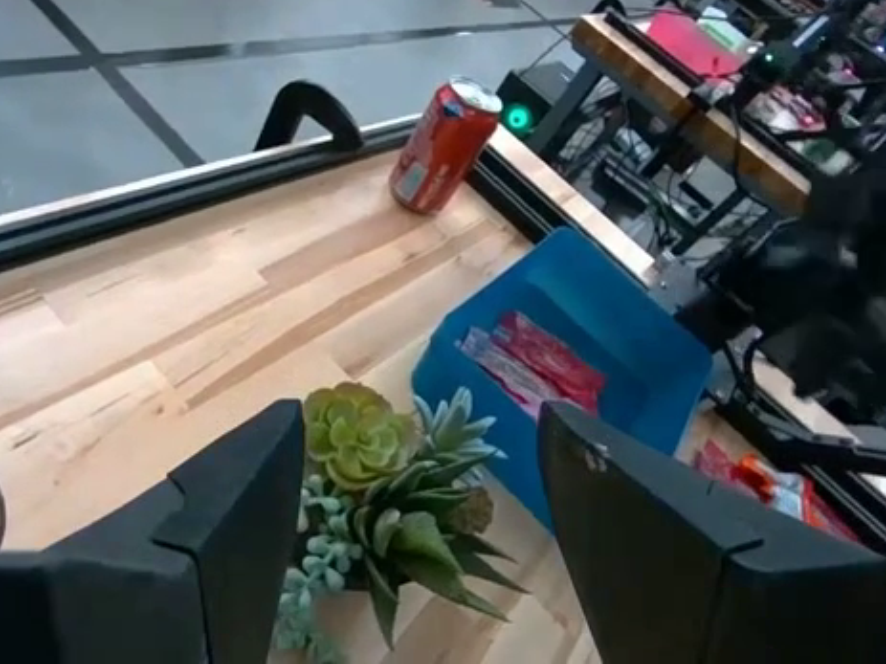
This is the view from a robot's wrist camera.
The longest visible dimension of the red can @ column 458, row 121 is 132 millimeters.
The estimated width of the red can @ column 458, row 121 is 61 millimeters.
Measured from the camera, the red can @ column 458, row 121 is 552 millimeters away.
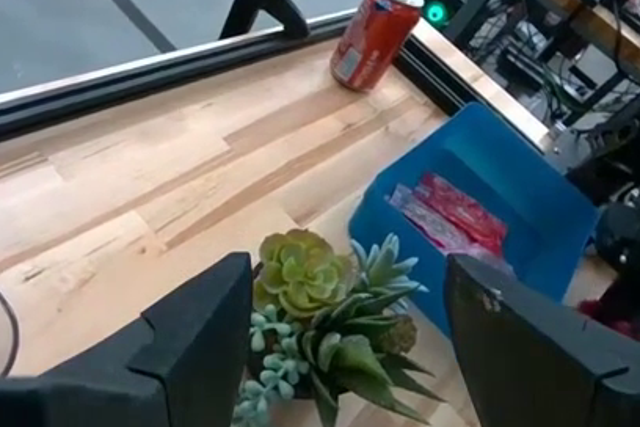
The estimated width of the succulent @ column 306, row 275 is 60 millimeters.
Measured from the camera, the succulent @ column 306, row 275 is 320 millimeters away.
